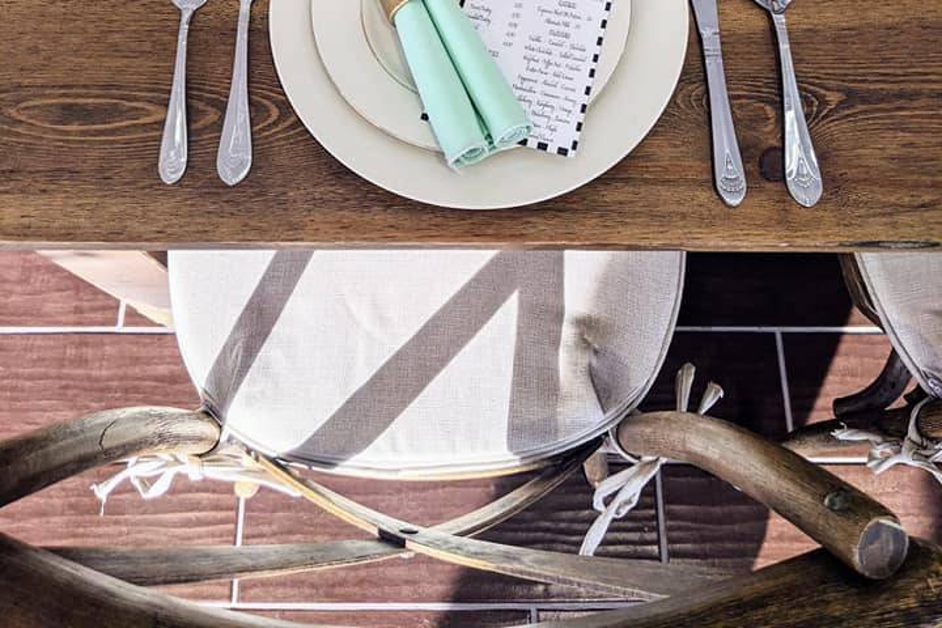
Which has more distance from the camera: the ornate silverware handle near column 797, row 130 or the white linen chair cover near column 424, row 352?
the white linen chair cover
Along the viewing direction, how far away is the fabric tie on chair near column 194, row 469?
114.9 cm
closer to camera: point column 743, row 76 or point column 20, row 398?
point column 743, row 76
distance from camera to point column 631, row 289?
114.9 cm
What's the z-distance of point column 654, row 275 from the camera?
115.6 cm
